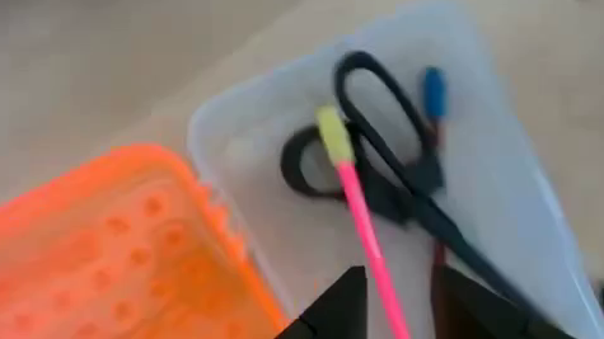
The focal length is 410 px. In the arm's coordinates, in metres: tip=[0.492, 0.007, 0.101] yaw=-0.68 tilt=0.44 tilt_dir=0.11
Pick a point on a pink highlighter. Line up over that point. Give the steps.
Pink highlighter: at (331, 125)
Spot straight below the gripper: (316, 238)
Error right in the picture ≈ 0.003 m
Error up in the picture ≈ 0.054 m
Picture right, in the arm's axes = (cos(yaw), sin(yaw)) = (cos(-0.68), sin(-0.68)) = (0.778, -0.629)
Picture up, in the arm's axes = (-sin(yaw), cos(yaw)) = (0.629, 0.778)
Move = error right * picture right + error up * picture up = 0.003 * (0.778, -0.629) + 0.054 * (0.629, 0.778) = (0.036, 0.040) m
Target = tip + move = (0.492, 0.007) + (0.036, 0.040) = (0.528, 0.047) m
Distance to move = sqrt(0.036^2 + 0.040^2) = 0.054 m
Lined up to begin with (within 0.02 m)? 0.054 >= 0.02, so no
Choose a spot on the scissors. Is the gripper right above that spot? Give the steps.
Scissors: at (401, 202)
Spot straight below the gripper: (316, 238)
Error right in the picture ≈ 0.040 m
Error up in the picture ≈ 0.018 m
Picture right, in the arm's axes = (cos(yaw), sin(yaw)) = (cos(-0.68), sin(-0.68)) = (0.778, -0.629)
Picture up, in the arm's axes = (-sin(yaw), cos(yaw)) = (0.629, 0.778)
Move = error right * picture right + error up * picture up = 0.040 * (0.778, -0.629) + 0.018 * (0.629, 0.778) = (0.042, -0.011) m
Target = tip + move = (0.492, 0.007) + (0.042, -0.011) = (0.534, -0.004) m
Distance to move = sqrt(0.042^2 + (-0.011)^2) = 0.043 m
Lined up (within 0.02 m)? 0.043 >= 0.02, so no
